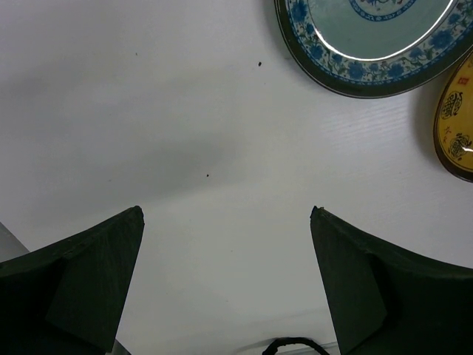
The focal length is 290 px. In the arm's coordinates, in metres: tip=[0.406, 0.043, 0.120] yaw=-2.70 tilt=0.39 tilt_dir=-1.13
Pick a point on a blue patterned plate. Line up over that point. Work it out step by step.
Blue patterned plate: pixel (363, 48)
Going straight down, the gripper lands at: (230, 139)
Offset right in the image ≈ 0.098 m
Offset up in the image ≈ 0.071 m
Image right, in the arm's axes = (cos(yaw), sin(yaw)) = (cos(-2.70), sin(-2.70)) = (-0.904, -0.427)
Image up, in the arm's axes = (-sin(yaw), cos(yaw)) = (0.427, -0.904)
Move = offset right × image right + offset up × image up = 0.098 × (-0.904, -0.427) + 0.071 × (0.427, -0.904) = (-0.058, -0.106) m
New position = tip + move = (0.406, 0.043) + (-0.058, -0.106) = (0.348, -0.063) m
Distance to move = √((-0.058)² + (-0.106)²) = 0.121 m
Lined up already (within 0.02 m)? 0.121 ≥ 0.02, so no
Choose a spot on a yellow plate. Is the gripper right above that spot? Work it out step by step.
Yellow plate: pixel (454, 116)
Going straight down, the gripper lands at: (230, 139)
Offset right in the image ≈ 0.185 m
Offset up in the image ≈ 0.019 m
Image right, in the arm's axes = (cos(yaw), sin(yaw)) = (cos(-2.70), sin(-2.70)) = (-0.904, -0.427)
Image up, in the arm's axes = (-sin(yaw), cos(yaw)) = (0.427, -0.904)
Move = offset right × image right + offset up × image up = 0.185 × (-0.904, -0.427) + 0.019 × (0.427, -0.904) = (-0.159, -0.096) m
New position = tip + move = (0.406, 0.043) + (-0.159, -0.096) = (0.247, -0.053) m
Distance to move = √((-0.159)² + (-0.096)²) = 0.186 m
Lined up (within 0.02 m)? 0.186 ≥ 0.02, so no
